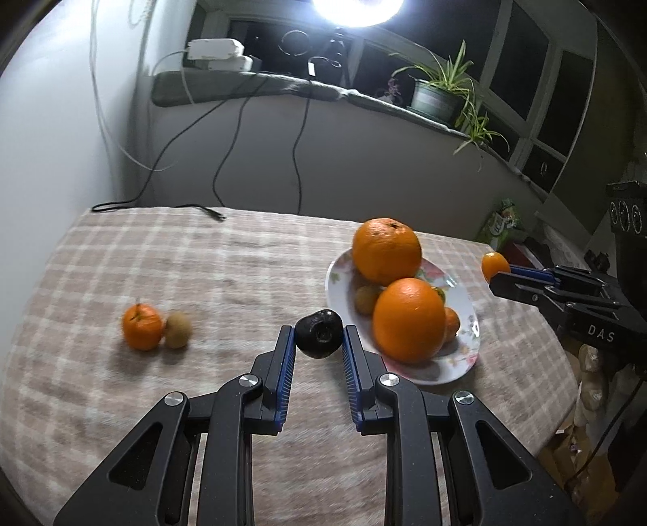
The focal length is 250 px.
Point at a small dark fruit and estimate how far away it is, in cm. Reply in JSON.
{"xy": [319, 333], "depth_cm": 11.4}
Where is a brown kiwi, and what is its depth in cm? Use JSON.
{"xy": [177, 330], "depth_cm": 16.9}
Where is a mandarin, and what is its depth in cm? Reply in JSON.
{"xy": [142, 327], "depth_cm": 15.1}
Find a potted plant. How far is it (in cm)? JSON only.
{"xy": [437, 99], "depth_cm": 52.8}
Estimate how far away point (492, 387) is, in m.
0.21
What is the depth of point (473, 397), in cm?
6.3
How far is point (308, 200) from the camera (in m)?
0.64
